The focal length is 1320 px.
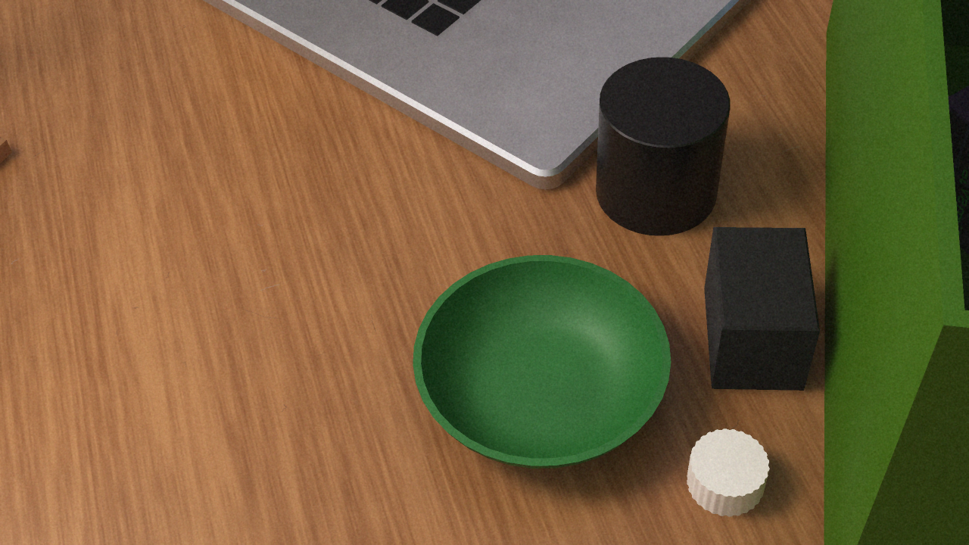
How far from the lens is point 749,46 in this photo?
61.7 cm

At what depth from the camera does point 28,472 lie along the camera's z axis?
19.14 inches

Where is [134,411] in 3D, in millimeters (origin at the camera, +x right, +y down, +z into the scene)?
(-133, 53, 501)

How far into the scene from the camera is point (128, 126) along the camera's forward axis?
0.60m

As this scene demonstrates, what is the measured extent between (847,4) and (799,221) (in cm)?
9.3

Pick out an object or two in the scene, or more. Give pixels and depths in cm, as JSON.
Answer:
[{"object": "cap", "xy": [727, 472], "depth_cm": 45.9}, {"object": "block", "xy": [760, 309], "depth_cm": 47.2}]

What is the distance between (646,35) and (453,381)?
20.6 cm

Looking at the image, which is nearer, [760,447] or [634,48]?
[760,447]

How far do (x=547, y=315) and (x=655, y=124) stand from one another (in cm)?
8.5

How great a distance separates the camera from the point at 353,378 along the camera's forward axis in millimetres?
507

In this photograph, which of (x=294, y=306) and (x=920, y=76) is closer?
(x=920, y=76)

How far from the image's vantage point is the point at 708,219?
0.55 meters

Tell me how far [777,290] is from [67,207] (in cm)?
30.2

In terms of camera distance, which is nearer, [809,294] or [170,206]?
[809,294]

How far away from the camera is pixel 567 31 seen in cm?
61.0

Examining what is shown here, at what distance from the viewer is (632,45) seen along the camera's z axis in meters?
0.60

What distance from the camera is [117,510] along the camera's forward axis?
0.47 metres

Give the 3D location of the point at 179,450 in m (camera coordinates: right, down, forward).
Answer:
(-0.113, 0.066, 0.490)
